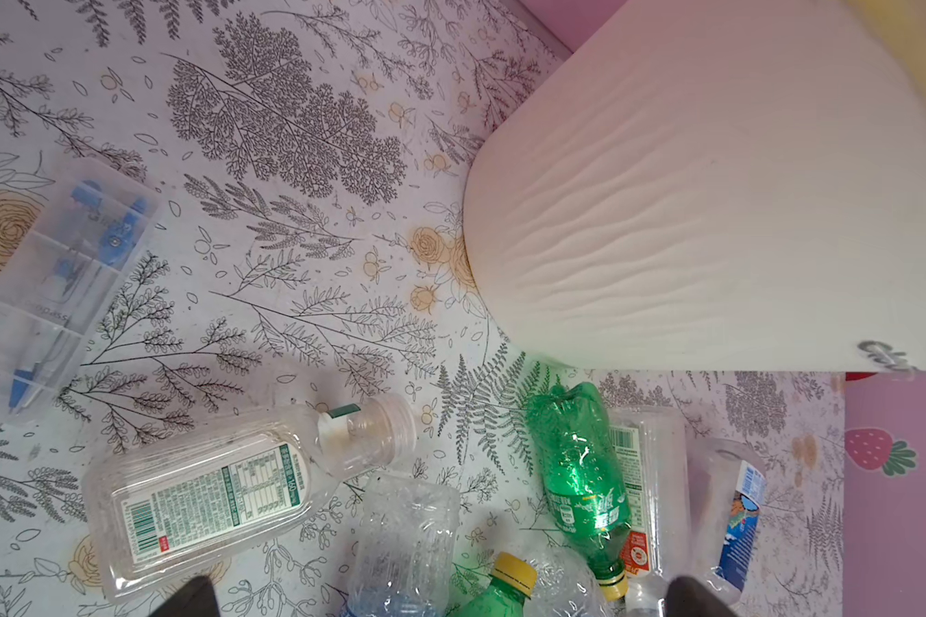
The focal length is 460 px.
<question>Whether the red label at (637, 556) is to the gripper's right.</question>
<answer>Yep</answer>
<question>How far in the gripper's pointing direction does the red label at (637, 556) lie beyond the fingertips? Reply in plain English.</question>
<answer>It's 0.202 m.</answer>
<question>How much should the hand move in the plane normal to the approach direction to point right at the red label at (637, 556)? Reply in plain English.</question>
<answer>Move the gripper 0.161 m to the right and 0.233 m down.</answer>
